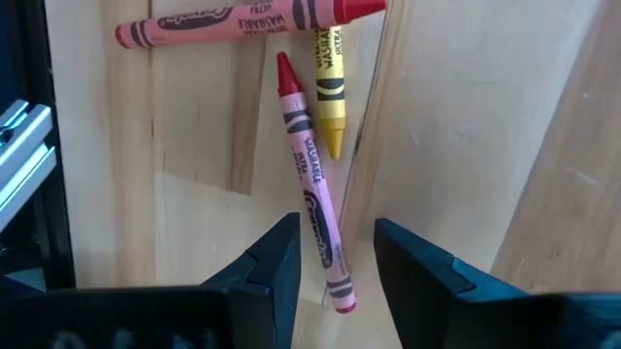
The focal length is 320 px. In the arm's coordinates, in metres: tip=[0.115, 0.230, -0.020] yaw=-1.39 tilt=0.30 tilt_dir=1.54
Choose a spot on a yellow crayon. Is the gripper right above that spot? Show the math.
Yellow crayon: at (328, 37)
Where the gripper would land: (346, 228)
Gap right in the picture: about -0.005 m
Gap up in the picture: about 0.060 m
Picture right, in the arm's axes = (cos(yaw), sin(yaw)) = (cos(-1.39), sin(-1.39)) = (0.180, -0.984)
Picture up, in the arm's axes = (-sin(yaw), cos(yaw)) = (0.984, 0.180)
Move = gap right * picture right + gap up * picture up = -0.005 * (0.180, -0.984) + 0.060 * (0.984, 0.180) = (0.058, 0.016) m
New position = tip + move = (0.115, 0.230) + (0.058, 0.016) = (0.173, 0.246) m
Length of the move = sqrt(0.058^2 + 0.016^2) = 0.060 m
Lined up (within 0.02 m)? 0.060 >= 0.02, so no
